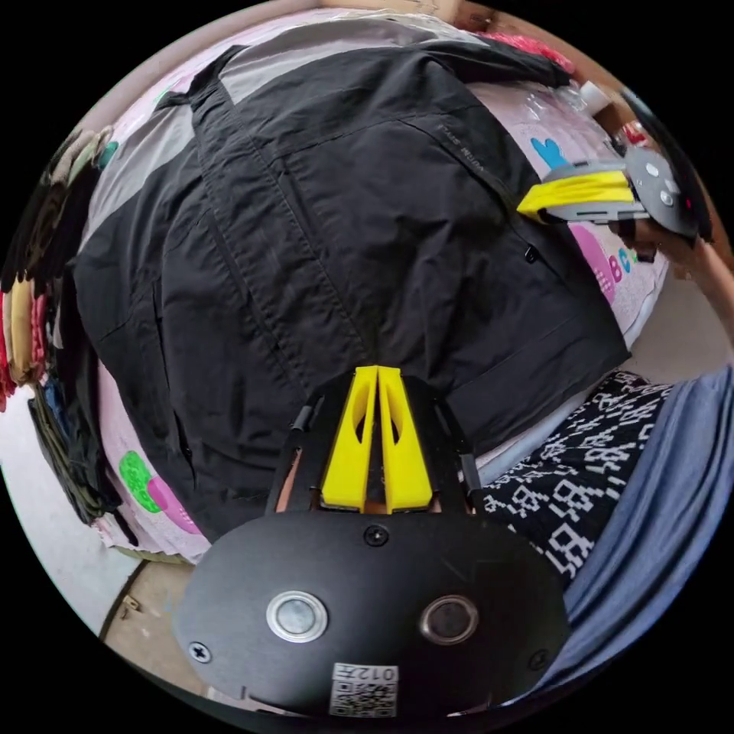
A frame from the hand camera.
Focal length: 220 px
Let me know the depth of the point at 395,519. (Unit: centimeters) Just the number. 5.0
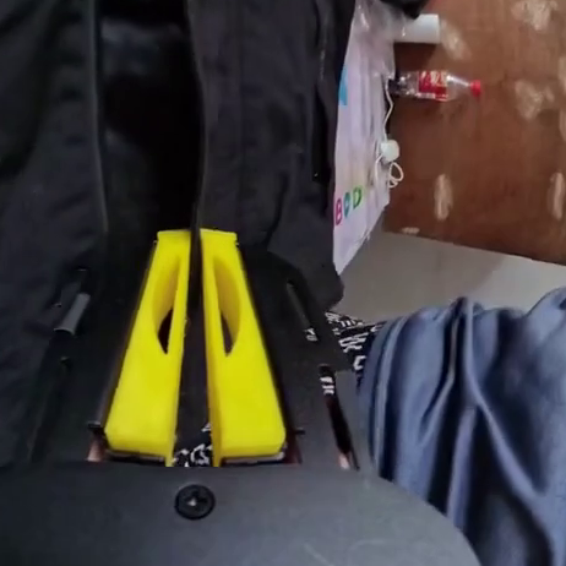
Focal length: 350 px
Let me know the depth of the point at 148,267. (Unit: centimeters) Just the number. 9.8
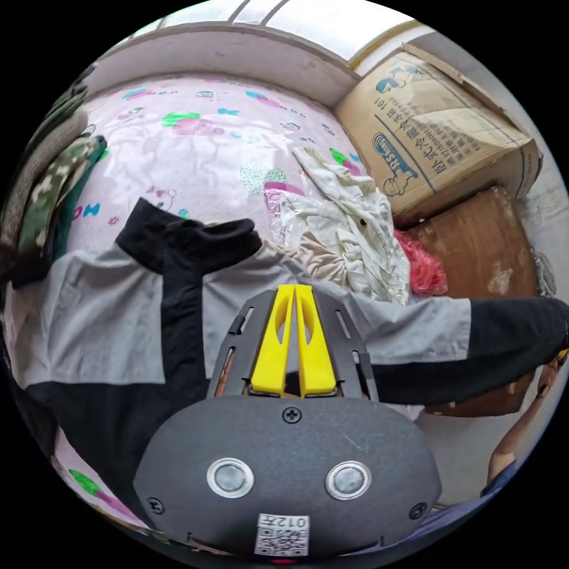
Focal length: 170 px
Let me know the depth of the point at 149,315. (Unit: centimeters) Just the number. 19.7
